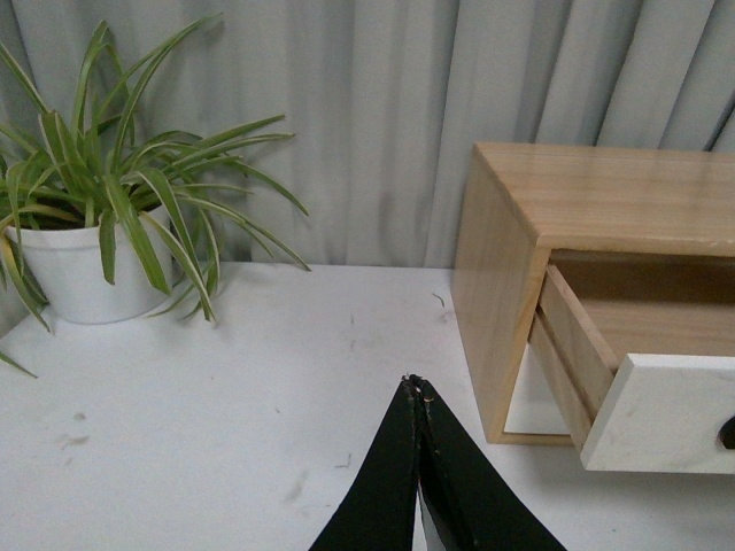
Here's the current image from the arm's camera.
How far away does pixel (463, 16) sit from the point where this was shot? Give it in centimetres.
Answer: 49.2 cm
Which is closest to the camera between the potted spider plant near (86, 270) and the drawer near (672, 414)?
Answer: the drawer
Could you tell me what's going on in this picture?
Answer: A dark gripper points over a white surface with a leafy plant in a white pot on the left and a wooden cabinet with an open drawer on the right, all in front of a pale curtain.
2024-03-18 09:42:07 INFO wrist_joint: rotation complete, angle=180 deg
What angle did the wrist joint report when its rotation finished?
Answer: It reported an angle of 180 degrees.
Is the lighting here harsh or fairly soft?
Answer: It's fairly soft and even, with only gentle shadows.
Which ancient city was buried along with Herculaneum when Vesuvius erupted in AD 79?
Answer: Pompeii was buried in that eruption.
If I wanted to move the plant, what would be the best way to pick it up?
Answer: Hold it by the pot rather than the long leaves, which could bend or tear.
